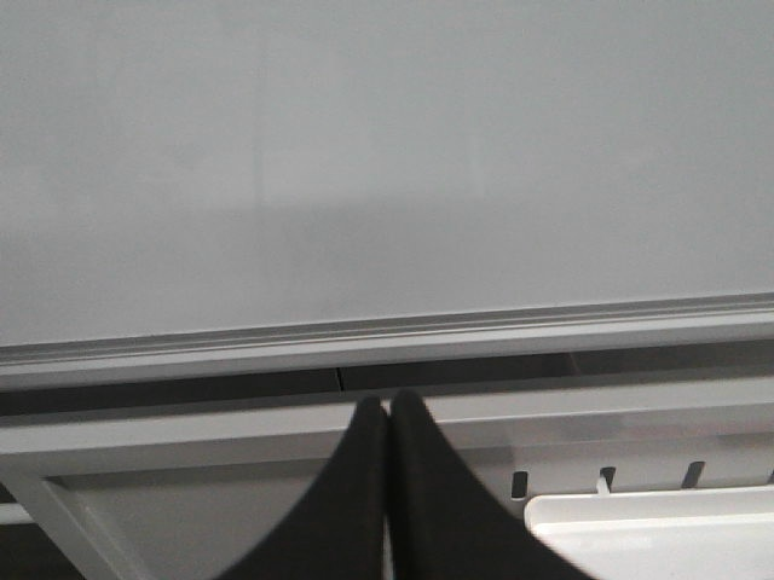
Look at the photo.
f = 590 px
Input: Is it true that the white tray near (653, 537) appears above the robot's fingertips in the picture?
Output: no
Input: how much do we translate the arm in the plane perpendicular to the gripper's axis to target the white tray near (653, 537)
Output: 126mm right; 144mm down
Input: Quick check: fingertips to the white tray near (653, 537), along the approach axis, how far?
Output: 122mm
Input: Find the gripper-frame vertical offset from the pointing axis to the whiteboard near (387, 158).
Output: 41mm up
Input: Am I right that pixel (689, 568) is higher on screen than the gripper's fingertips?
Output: no
